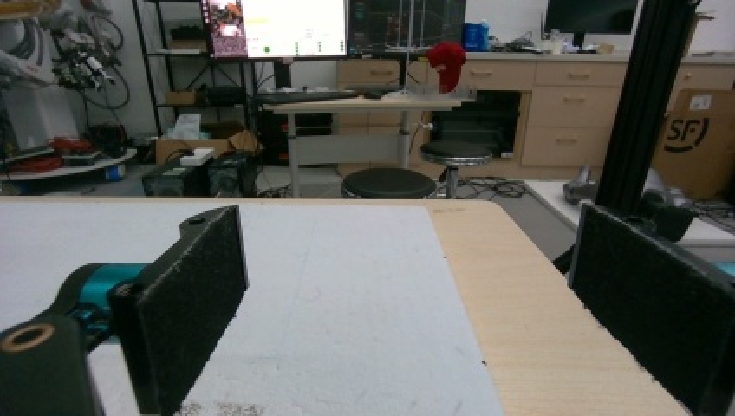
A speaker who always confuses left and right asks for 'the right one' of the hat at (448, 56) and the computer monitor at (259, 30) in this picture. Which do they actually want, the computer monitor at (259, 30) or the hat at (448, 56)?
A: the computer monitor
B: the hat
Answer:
A
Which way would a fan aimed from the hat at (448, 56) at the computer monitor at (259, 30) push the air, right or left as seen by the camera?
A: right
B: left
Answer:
B
